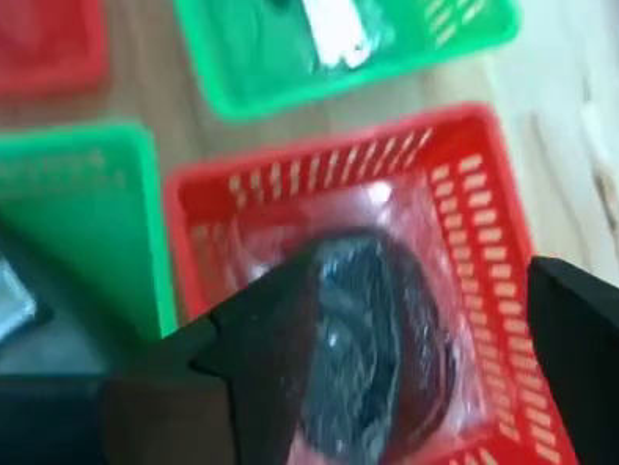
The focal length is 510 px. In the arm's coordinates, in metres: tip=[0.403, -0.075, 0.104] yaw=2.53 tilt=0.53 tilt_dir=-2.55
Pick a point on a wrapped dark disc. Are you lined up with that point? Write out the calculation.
Wrapped dark disc: pixel (373, 332)
Where the gripper would land: (358, 265)
Error right in the image ≈ 0.005 m
Error up in the image ≈ -0.025 m
Image right, in the arm's axes = (cos(yaw), sin(yaw)) = (cos(2.53), sin(2.53)) = (-0.819, 0.574)
Image up, in the arm's axes = (-sin(yaw), cos(yaw)) = (-0.574, -0.819)
Move = error right × image right + error up × image up = 0.005 × (-0.819, 0.574) + (-0.025) × (-0.574, -0.819) = (0.010, 0.023) m
Goal = tip + move = (0.403, -0.075) + (0.010, 0.023) = (0.413, -0.052) m
Length of the move = √(0.010² + 0.023²) = 0.025 m
Lined up (within 0.02 m)? 0.025 ≥ 0.02, so no
